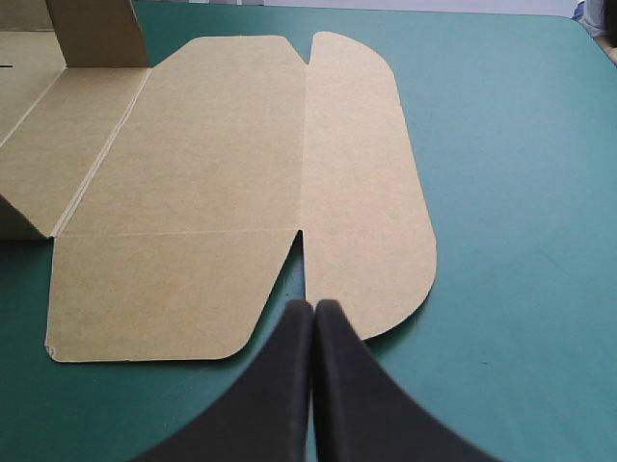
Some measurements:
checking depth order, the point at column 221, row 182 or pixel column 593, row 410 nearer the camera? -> pixel column 593, row 410
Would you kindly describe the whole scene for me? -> A piece of plain brown cardboard with creases and rounded flaps lies open on a dark green surface. Part of it stands up on the left side. A dark, blurry shape reaches in from the bottom edge, probably part of the gripper.
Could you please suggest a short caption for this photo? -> Unfolded cardboard on a green surface
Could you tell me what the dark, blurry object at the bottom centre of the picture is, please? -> It appears to be the dark tip of the gripper, pointing up into the view.
